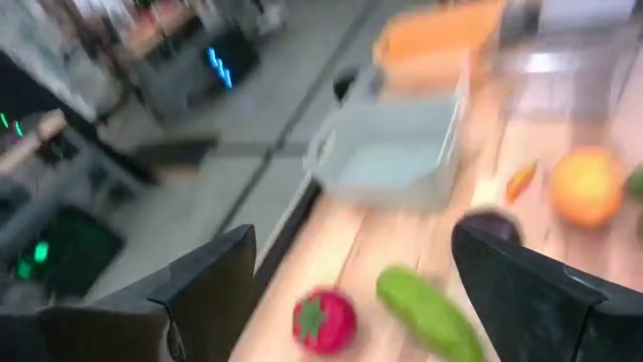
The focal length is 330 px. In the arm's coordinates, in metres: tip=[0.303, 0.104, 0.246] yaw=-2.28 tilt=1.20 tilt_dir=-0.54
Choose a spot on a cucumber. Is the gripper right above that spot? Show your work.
Cucumber: pixel (434, 320)
Where the gripper would land: below the picture
Gap right in the picture: about 0.000 m
Gap up in the picture: about 0.062 m
Picture right, in the arm's axes = (cos(yaw), sin(yaw)) = (cos(-2.28), sin(-2.28)) = (-0.651, -0.759)
Picture up, in the arm's axes = (-sin(yaw), cos(yaw)) = (0.759, -0.651)
Move = gap right * picture right + gap up * picture up = 0.000 * (-0.651, -0.759) + 0.062 * (0.759, -0.651) = (0.047, -0.040) m
New position = tip + move = (0.303, 0.104) + (0.047, -0.040) = (0.350, 0.064) m
Distance to move = sqrt(0.047^2 + (-0.040)^2) = 0.062 m
Lined up (within 0.02 m)? 0.062 >= 0.02, so no
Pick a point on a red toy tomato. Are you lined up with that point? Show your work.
Red toy tomato: pixel (325, 317)
Where the gripper would land: below the picture
Gap right in the picture: about -0.102 m
Gap up in the picture: about 0.079 m
Picture right, in the arm's axes = (cos(yaw), sin(yaw)) = (cos(-2.28), sin(-2.28)) = (-0.651, -0.759)
Picture up, in the arm's axes = (-sin(yaw), cos(yaw)) = (0.759, -0.651)
Move = gap right * picture right + gap up * picture up = -0.102 * (-0.651, -0.759) + 0.079 * (0.759, -0.651) = (0.126, 0.026) m
New position = tip + move = (0.303, 0.104) + (0.126, 0.026) = (0.429, 0.130) m
Distance to move = sqrt(0.126^2 + 0.026^2) = 0.129 m
Lined up (within 0.02 m)? 0.129 >= 0.02, so no
